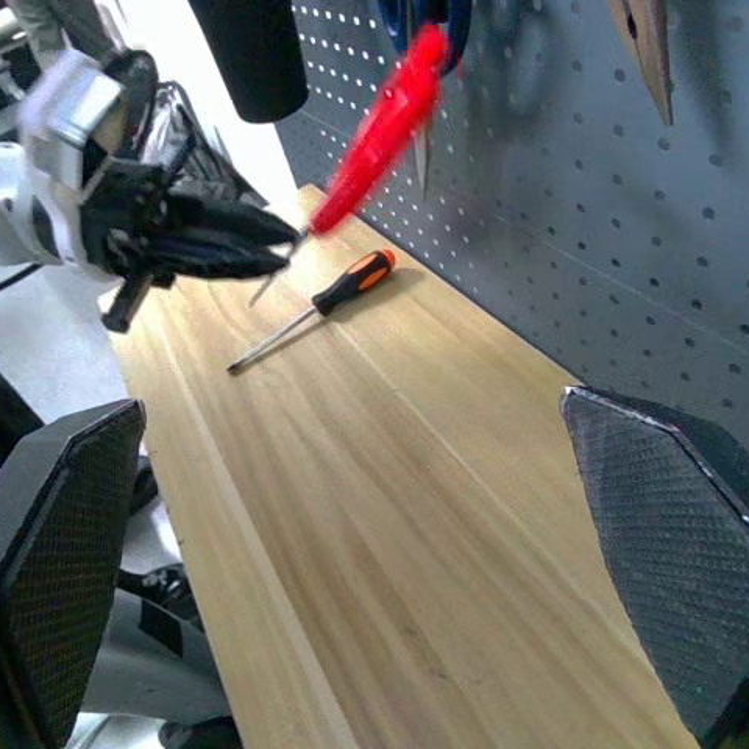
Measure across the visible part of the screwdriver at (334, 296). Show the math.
True span ≈ 17.7 cm
Edge pixels: (232, 374), (391, 254)
Span in pixels = sqrt((391 - 232)^2 + (374 - 254)^2) = 199 px
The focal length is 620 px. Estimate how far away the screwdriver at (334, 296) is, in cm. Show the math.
Depth = focal length * true span / span in pixels = 620 * 17.7 / 199 = 55.1 cm
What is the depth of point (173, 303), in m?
0.642
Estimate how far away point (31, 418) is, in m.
1.044
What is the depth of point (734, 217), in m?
0.258
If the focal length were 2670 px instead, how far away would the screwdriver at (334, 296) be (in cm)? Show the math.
Depth = focal length * true span / span in pixels = 2670 * 17.7 / 199 = 237.5 cm
